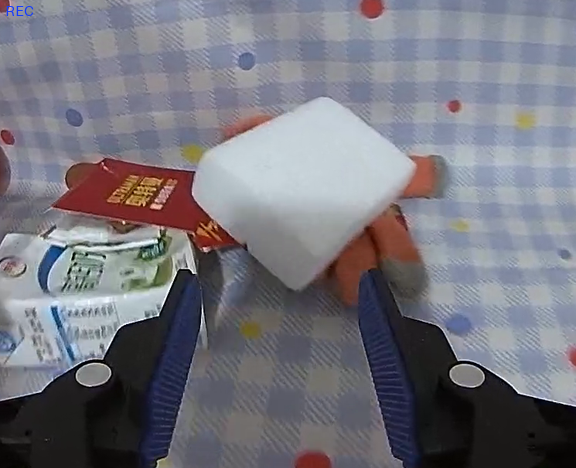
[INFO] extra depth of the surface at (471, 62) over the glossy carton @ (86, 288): 0.092m
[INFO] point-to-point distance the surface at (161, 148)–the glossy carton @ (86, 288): 0.164m
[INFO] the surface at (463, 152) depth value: 0.325m
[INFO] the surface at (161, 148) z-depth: 0.339m
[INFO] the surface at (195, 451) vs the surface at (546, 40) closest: The surface at (195, 451)
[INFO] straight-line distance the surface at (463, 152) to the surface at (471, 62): 0.066m
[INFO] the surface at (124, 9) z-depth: 0.265m
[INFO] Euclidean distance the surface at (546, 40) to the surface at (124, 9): 0.286m
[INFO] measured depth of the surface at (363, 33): 0.284m
